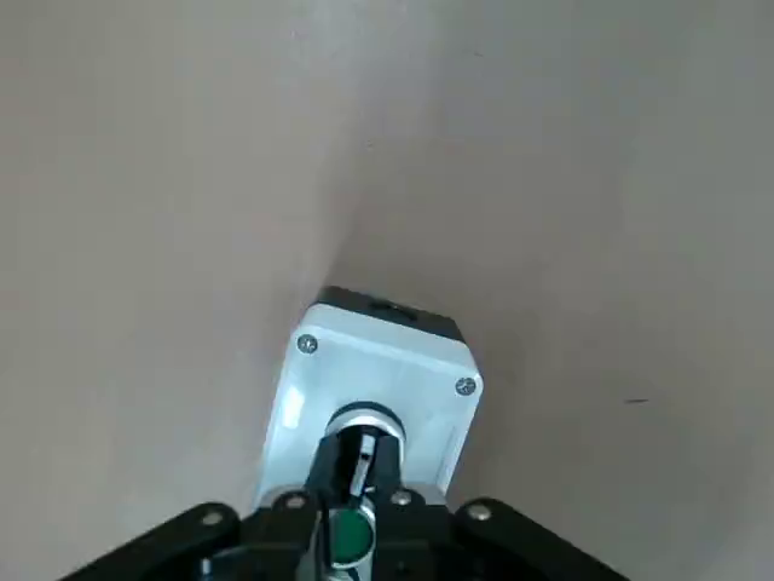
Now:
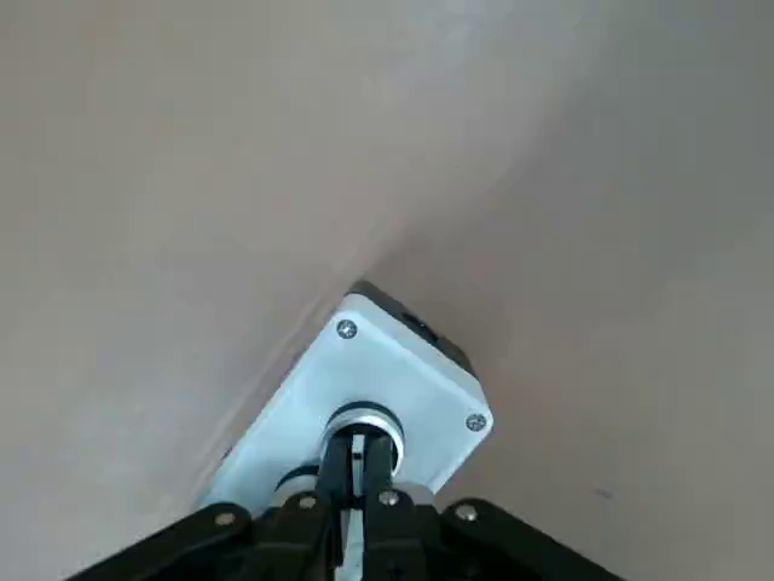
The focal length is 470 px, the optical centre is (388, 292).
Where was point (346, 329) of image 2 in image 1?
[307, 344]
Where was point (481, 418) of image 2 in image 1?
[470, 381]
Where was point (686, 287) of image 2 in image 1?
[635, 165]
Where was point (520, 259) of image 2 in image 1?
[463, 206]
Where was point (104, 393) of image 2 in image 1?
[141, 484]
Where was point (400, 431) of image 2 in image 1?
[394, 420]
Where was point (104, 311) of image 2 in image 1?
[107, 411]
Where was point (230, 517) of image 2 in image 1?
on the gripper
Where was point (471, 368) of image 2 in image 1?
[457, 333]
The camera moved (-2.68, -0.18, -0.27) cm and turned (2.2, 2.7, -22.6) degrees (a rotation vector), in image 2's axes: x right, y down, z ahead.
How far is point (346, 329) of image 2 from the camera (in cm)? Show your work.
Match in image 1: (307, 344)
Lens distortion: small
With the camera's turn undone = (307, 344) rotated by (-2.2, -2.7, 22.6) degrees = (267, 322)
Disparity in x = 267 − 346 = -79 px
Pixels from centre = 267 − 388 = -121 px
Depth = (focal length × move right − pixels from centre × move ahead) ÷ disparity = (470 × (-2.68) − (-121) × (-0.27)) ÷ (-79) = (-1259.6 − 32.67) ÷ (-79) = -1292.27 ÷ (-79) = 16.4 cm
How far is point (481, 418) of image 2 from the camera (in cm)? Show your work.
Match in image 1: (470, 381)
Lens distortion: small
With the camera's turn undone = (470, 381) rotated by (-2.2, -2.7, 22.6) degrees = (405, 419)
Disparity in x = 405 − 481 = -76 px
Pixels from centre = 405 − 388 = 17 px
Depth = (focal length × move right − pixels from centre × move ahead) ÷ disparity = (470 × (-2.68) − 17 × (-0.27)) ÷ (-76) = (-1259.6 − (-4.59)) ÷ (-76) = -1255.01 ÷ (-76) = 16.5 cm
